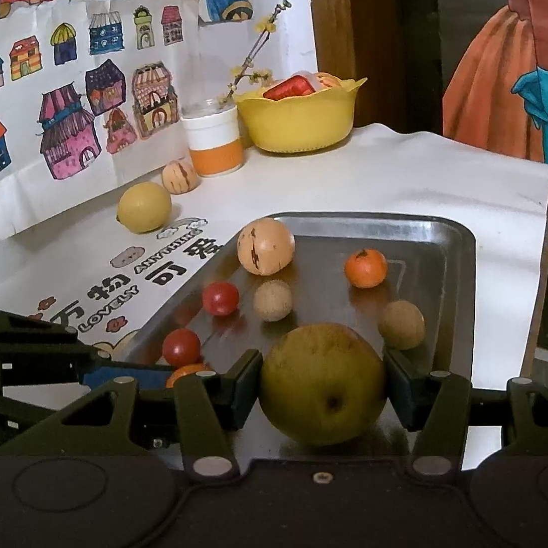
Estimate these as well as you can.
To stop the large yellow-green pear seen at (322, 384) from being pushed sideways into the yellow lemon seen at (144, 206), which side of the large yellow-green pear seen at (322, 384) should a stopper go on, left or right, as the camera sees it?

Left.

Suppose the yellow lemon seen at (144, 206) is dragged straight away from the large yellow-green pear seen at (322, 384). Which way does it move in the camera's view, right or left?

Left.

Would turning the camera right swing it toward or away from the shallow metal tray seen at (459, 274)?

Toward.

